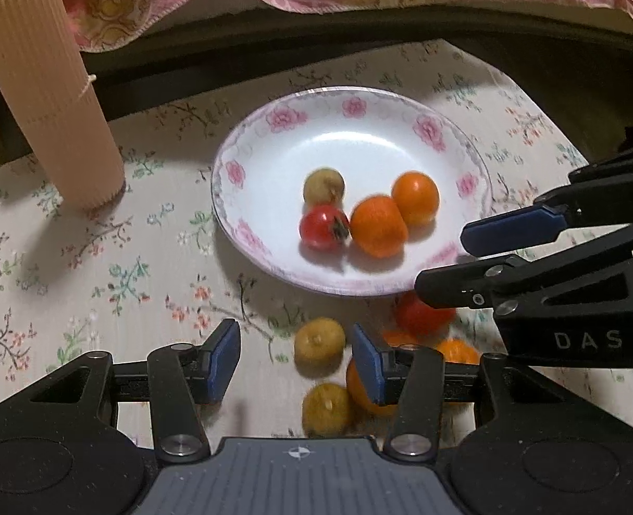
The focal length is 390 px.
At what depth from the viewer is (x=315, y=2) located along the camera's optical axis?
9.76 inches

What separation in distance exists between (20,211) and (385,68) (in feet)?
1.153

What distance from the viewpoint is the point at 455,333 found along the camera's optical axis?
8.40 inches

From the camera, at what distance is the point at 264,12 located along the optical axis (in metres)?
0.280

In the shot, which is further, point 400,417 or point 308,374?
point 308,374

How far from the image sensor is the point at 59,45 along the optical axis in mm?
162

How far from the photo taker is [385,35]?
1.002ft

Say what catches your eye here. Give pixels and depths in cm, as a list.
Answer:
- floral-cloth table (39, 295): 21.9 cm
- tall ribbed pale-pink cylinder (45, 92): 17.2 cm
- dark stalk (339, 228): 21.6 cm

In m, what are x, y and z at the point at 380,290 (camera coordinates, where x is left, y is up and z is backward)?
(-0.032, -0.016, -0.192)

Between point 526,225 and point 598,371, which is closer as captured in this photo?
point 526,225

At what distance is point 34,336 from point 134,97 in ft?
0.678

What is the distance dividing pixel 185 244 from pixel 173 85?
0.143m

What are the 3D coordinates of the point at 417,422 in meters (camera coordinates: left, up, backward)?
(-0.019, -0.031, -0.067)

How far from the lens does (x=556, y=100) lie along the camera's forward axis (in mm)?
424

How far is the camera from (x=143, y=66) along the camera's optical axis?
28.1 cm

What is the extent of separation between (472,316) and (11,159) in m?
0.402

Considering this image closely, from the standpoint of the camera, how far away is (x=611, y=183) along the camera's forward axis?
128 millimetres

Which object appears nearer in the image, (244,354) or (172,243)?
(244,354)
